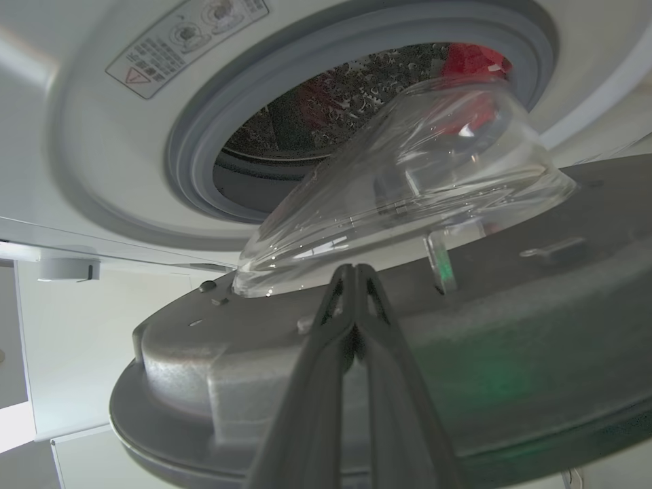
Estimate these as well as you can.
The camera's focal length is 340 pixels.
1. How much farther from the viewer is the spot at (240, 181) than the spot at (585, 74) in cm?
15.8 cm
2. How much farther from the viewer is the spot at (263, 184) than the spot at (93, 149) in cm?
21.7 cm
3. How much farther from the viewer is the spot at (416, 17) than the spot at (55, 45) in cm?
3.5 cm
